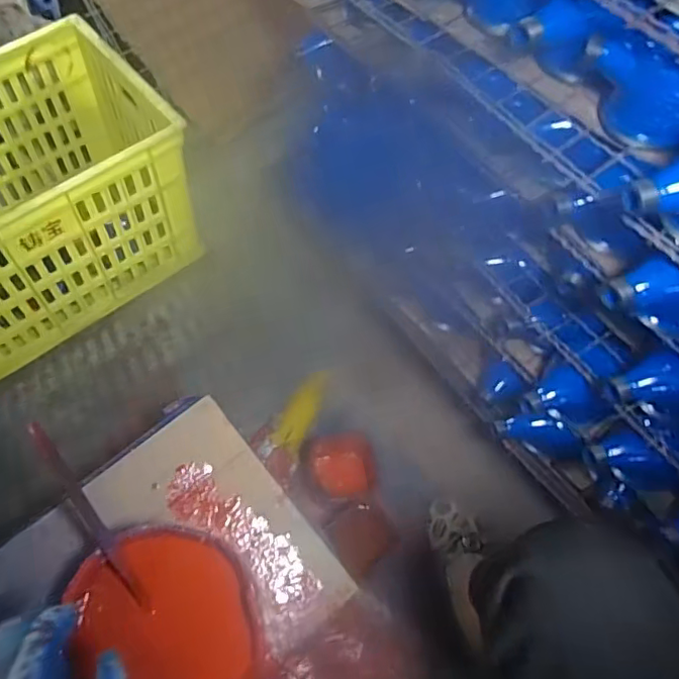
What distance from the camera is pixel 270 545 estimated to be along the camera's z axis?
581mm

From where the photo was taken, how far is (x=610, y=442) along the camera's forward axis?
690 mm

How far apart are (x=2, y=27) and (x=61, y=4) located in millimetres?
166

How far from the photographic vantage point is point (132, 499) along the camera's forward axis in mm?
561

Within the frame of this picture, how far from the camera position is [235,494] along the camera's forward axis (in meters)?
0.59

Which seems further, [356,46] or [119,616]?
[356,46]

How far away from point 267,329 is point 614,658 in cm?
71.0

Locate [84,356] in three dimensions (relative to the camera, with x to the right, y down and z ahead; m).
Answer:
(-0.438, 0.029, 0.920)

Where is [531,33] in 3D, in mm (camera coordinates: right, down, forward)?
(151, -250, 498)

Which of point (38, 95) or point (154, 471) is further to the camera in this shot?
point (38, 95)

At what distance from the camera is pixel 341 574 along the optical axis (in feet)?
1.92

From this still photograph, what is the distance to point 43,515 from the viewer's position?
54.4cm

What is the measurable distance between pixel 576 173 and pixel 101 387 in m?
0.73

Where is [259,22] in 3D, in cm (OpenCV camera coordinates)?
(-17.7, -66.7, 118.8)

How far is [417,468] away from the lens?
869mm

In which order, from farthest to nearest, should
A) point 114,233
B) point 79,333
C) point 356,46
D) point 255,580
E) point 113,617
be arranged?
point 79,333 > point 114,233 > point 356,46 > point 255,580 > point 113,617

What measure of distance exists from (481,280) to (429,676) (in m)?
0.49

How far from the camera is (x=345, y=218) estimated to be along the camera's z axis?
90.8 cm

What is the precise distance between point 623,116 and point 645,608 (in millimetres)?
378

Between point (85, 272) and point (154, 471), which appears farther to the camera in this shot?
point (85, 272)

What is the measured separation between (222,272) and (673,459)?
713mm

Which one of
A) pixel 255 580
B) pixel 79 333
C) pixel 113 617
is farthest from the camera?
pixel 79 333

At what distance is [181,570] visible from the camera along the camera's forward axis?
0.53 metres
